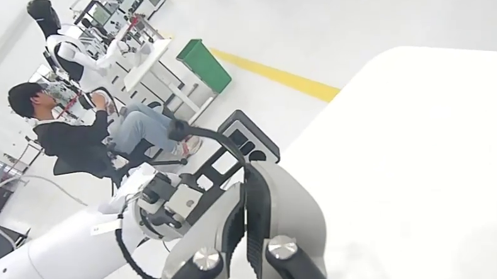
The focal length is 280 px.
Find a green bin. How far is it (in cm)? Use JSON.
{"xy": [195, 55], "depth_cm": 239.9}
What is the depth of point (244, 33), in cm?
303.7
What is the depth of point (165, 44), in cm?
244.7
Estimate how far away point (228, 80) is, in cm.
262.2
